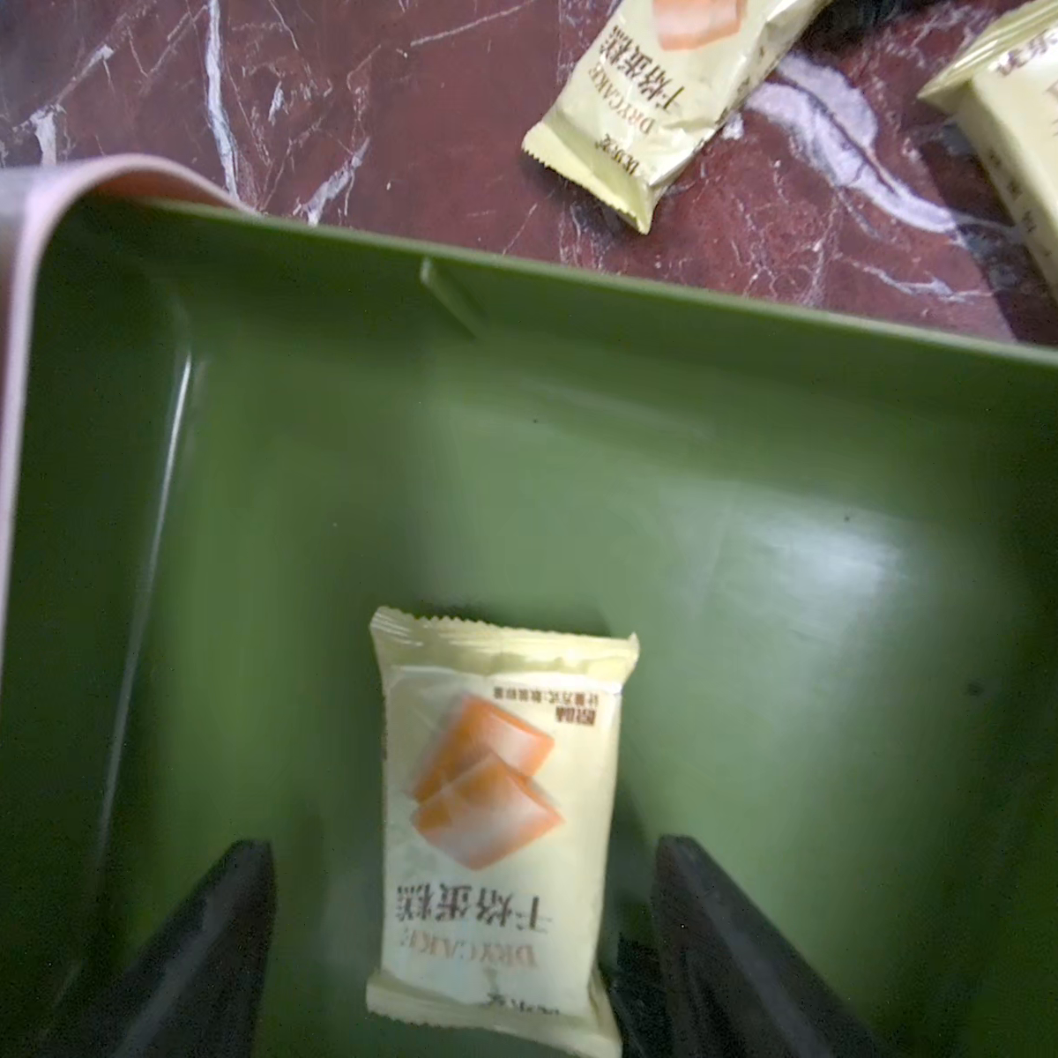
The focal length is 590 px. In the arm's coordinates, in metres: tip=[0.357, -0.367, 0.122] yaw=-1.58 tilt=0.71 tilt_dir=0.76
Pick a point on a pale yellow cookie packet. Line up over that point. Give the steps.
Pale yellow cookie packet: at (500, 699)
Going straight down, the gripper lands at: (517, 810)
Offset right in the image ≈ -0.002 m
Offset up in the image ≈ 0.020 m
Image right, in the arm's axes = (cos(yaw), sin(yaw)) = (cos(-1.58), sin(-1.58)) = (-0.009, -1.000)
Image up, in the arm's axes = (-sin(yaw), cos(yaw)) = (1.000, -0.009)
Move = offset right * image right + offset up * image up = -0.002 * (-0.009, -1.000) + 0.020 * (1.000, -0.009) = (0.020, 0.002) m
Goal = tip + move = (0.357, -0.367) + (0.020, 0.002) = (0.377, -0.365) m
Length of the move = sqrt(0.020^2 + 0.002^2) = 0.02010 m
Lined up before the move (within 0.02 m)? 0.02010 >= 0.02, so no
